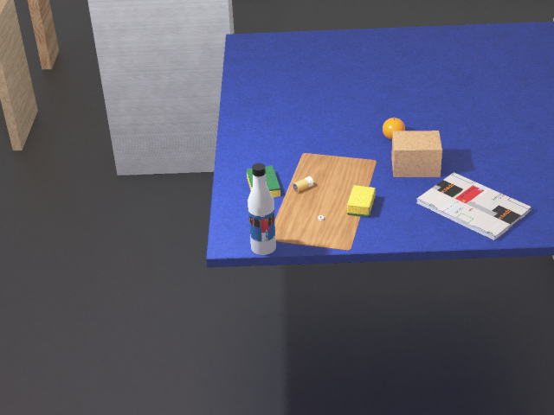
The straight-line distance between the battery at pixel (303, 184) and the book at pixel (473, 206) is 1.4 feet.
The depth of the book at pixel (473, 206) is 7.6 feet.
The scene depth at the battery at pixel (303, 184) is 7.9 feet.
The z-distance from the camera to the box at pixel (416, 154) is 7.9 feet.
The bottle at pixel (261, 213) has a depth from the camera of 7.0 feet.
The real-world distance between the bottle at pixel (261, 213) and pixel (486, 226) is approximately 1.8 feet.
For pixel (535, 298) versus pixel (486, 226), closer to the camera is pixel (486, 226).
From the box at pixel (416, 154) to pixel (407, 134) it is 0.3 feet.
